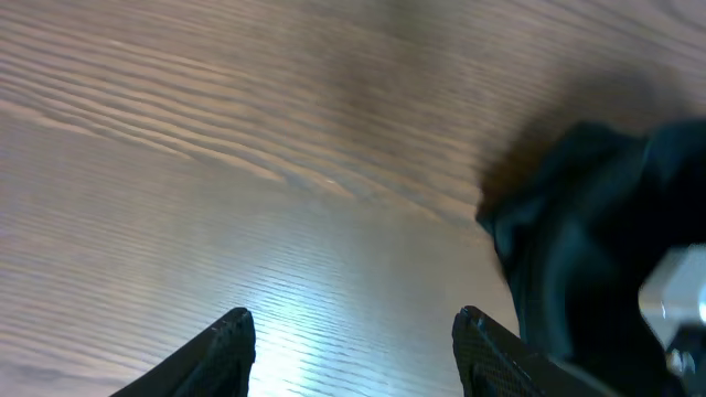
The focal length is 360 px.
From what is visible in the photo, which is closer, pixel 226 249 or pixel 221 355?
pixel 221 355

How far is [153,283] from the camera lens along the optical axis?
0.29 metres

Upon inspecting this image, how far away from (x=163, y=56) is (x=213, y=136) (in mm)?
78

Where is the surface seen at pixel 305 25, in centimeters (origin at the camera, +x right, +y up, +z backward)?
(-4.3, 14.5, -30.0)

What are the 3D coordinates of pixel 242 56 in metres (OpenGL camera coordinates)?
(-0.095, 0.118, -0.297)

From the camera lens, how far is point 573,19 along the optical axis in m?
0.31

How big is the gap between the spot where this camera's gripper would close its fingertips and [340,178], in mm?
210

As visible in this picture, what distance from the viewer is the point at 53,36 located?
289 mm

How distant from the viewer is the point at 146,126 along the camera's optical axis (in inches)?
11.48

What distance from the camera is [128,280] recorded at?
0.947ft

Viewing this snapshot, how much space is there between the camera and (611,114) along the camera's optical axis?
0.31 m

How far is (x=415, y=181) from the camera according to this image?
0.30 m

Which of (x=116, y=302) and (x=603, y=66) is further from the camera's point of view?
(x=603, y=66)

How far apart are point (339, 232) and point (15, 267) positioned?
0.855 ft

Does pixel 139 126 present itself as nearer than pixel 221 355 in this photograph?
No

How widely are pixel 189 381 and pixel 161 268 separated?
26.5cm

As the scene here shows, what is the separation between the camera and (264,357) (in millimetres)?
293

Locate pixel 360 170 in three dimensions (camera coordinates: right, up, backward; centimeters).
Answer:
(0.3, 2.4, -29.9)

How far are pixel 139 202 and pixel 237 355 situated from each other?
0.839 feet

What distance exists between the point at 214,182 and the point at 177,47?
116mm

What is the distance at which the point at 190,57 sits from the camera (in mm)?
294

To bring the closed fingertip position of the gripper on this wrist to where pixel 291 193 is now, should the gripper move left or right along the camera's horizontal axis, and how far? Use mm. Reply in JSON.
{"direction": "left", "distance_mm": 52}

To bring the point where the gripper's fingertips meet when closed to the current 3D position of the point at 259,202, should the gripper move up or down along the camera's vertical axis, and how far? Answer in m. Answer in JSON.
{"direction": "up", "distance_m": 0.031}

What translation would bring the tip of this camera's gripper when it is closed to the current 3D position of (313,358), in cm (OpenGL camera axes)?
(-3.4, -9.8, -19.9)

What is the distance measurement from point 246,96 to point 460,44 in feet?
0.61
